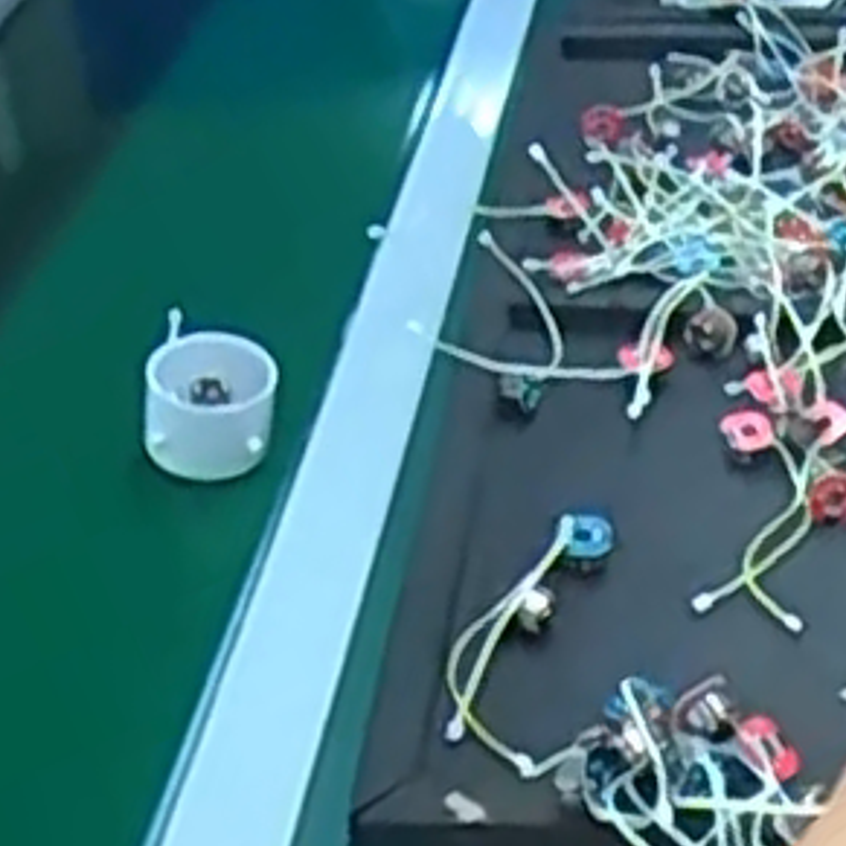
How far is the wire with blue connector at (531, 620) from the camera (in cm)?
56.3
